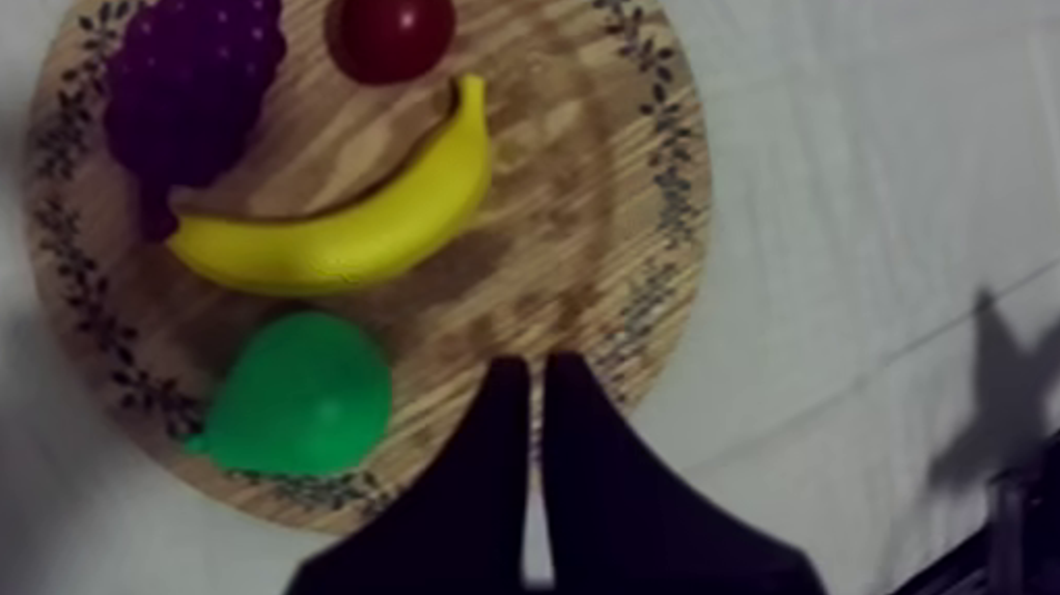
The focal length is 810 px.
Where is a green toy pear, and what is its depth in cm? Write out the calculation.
Location: (308, 399)
Endpoints: (233, 365), (373, 446)
Size in the image = sqrt((373 - 233)**2 + (446 - 365)**2) = 162 px
Physical size ~ 6.5 cm
Depth = focal length * physical size / size in the image = 810 * 6.5 / 162 = 32.5 cm
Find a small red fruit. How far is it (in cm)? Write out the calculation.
Location: (395, 30)
Endpoints: (334, 47), (450, 2)
Size in the image = sqrt((450 - 334)**2 + (47 - 2)**2) = 124 px
Physical size ~ 5.3 cm
Depth = focal length * physical size / size in the image = 810 * 5.3 / 124 = 34.6 cm
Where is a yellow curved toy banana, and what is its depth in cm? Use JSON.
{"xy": [349, 231], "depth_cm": 32.5}
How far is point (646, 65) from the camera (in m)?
0.39
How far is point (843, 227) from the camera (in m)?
0.43
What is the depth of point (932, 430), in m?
0.46
